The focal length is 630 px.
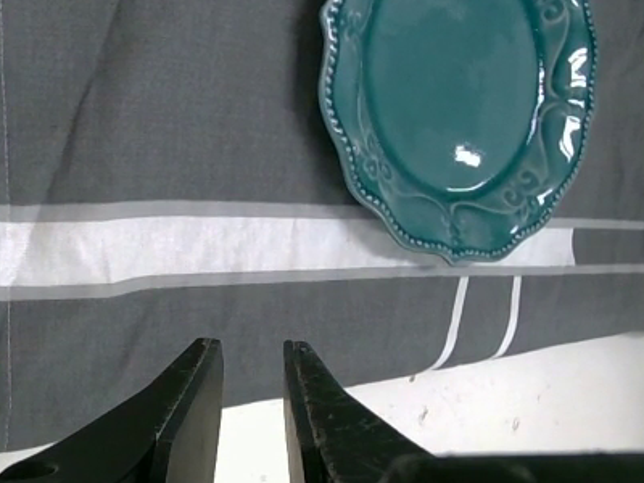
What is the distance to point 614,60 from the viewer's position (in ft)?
1.436

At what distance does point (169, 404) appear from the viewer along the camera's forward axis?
0.097 metres

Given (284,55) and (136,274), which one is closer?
(136,274)

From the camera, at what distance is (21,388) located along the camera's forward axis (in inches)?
9.01

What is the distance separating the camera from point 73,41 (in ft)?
0.780

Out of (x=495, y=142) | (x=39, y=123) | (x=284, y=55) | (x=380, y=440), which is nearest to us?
(x=380, y=440)

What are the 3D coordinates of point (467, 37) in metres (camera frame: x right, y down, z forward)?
(0.078, -0.110, 0.355)

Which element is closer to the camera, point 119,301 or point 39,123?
point 39,123

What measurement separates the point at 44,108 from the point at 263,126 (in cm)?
9.6

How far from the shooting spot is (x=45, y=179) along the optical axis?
0.235 m

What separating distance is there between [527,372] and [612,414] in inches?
4.75

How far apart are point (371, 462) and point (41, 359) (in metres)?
0.196

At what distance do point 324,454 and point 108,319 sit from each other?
0.194 m

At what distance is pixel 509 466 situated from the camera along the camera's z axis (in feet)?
0.111

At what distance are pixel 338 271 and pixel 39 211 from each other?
0.148 m

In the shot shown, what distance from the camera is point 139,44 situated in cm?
25.2

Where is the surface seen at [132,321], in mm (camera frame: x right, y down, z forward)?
(-80, 33, 258)

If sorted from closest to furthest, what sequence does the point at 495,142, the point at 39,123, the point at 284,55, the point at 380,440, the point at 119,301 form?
the point at 380,440
the point at 39,123
the point at 119,301
the point at 284,55
the point at 495,142

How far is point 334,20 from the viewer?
28.7 centimetres

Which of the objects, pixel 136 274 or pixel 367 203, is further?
pixel 367 203

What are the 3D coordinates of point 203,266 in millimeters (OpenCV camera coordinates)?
(-53, 11, 277)

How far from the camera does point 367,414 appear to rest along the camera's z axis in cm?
9.6

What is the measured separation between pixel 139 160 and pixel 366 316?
143 millimetres
